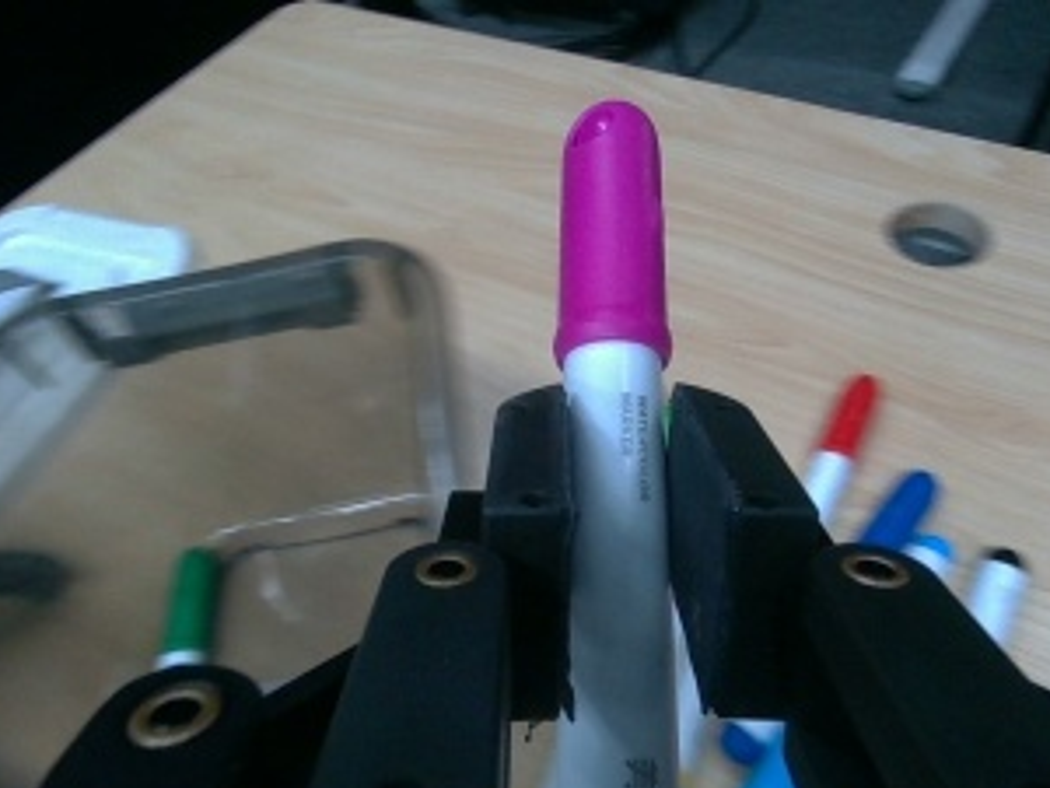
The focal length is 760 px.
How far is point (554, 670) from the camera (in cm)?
8.0
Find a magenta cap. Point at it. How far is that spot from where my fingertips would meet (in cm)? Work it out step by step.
Where the fingertips would meet: pixel (601, 464), depth ≈ 11.2 cm
Magenta cap: pixel (607, 229), depth ≈ 11.6 cm
Forward = object depth - fingertip depth = 11.6 - 11.2 = 0.4 cm
Right of the fingertips ≈ 0.1 cm
Down from the fingertips ≈ -3.5 cm
Distance = √(forward² + right² + down²) = √(0.4² + 0.1² + (-3.5)²) = 3.5 cm
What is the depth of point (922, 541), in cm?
28.5
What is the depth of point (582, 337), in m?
0.109
